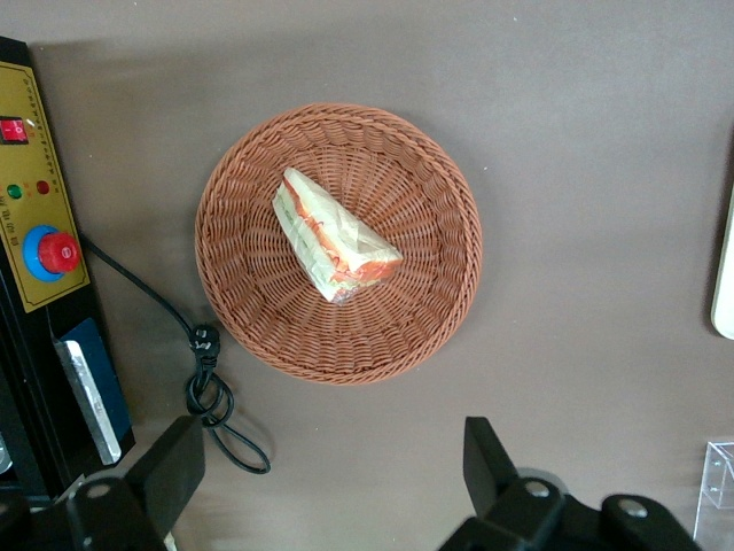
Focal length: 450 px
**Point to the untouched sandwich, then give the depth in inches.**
(332, 237), 15.5 inches

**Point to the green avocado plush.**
This photo doesn't show any green avocado plush.

